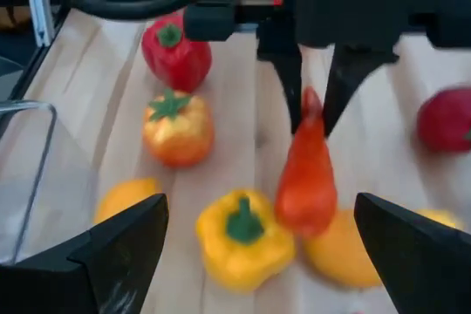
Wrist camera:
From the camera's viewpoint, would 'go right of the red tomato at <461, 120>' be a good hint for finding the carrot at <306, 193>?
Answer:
no
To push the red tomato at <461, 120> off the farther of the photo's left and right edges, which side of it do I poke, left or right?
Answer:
right
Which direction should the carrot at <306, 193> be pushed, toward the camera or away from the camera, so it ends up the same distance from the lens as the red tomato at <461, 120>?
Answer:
away from the camera
